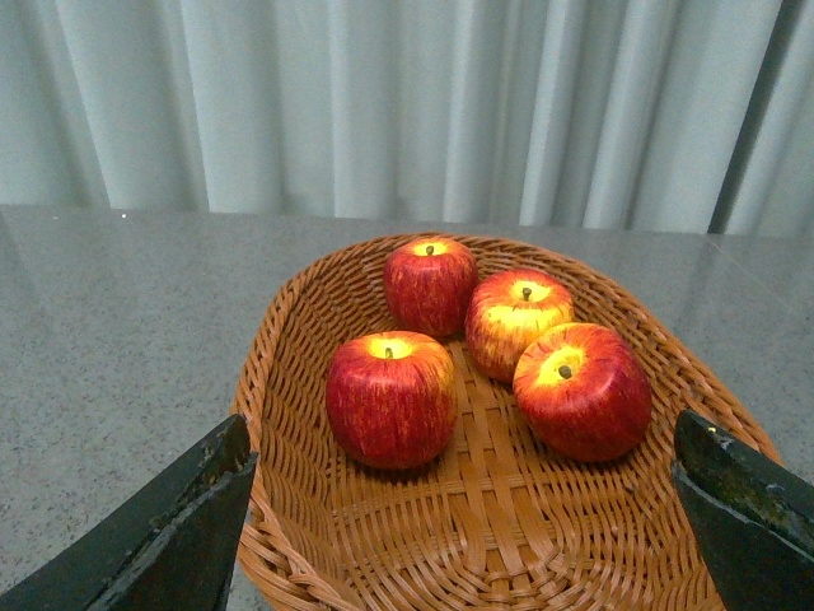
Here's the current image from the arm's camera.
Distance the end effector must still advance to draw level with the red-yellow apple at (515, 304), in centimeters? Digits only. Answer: 19.5
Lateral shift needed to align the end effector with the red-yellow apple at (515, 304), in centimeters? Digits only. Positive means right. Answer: +5.8
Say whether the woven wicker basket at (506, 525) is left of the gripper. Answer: No
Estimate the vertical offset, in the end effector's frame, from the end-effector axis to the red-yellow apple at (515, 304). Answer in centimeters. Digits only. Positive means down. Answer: +8.2
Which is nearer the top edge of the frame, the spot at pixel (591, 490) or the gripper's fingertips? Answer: The gripper's fingertips
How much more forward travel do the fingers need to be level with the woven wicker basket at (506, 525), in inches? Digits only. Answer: 3.3
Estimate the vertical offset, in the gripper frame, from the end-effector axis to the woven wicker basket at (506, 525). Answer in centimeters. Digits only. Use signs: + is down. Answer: +14.3
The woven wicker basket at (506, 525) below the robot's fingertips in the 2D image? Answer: Yes
